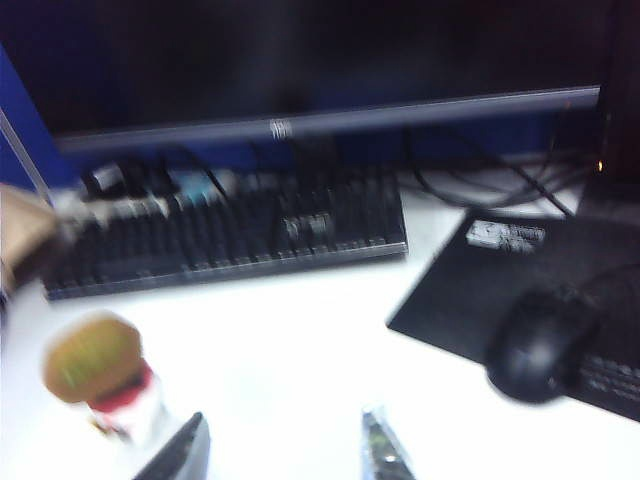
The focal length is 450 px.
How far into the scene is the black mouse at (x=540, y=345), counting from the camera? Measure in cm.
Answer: About 33.7 cm.
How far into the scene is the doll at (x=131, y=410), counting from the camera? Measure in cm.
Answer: About 35.3 cm.
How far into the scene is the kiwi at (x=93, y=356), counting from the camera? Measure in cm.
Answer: About 32.8 cm.
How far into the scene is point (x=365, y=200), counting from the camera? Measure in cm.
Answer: About 51.9 cm.
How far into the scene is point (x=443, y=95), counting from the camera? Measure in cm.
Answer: About 44.0 cm.
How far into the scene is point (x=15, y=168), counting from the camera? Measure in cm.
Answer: About 80.8 cm.
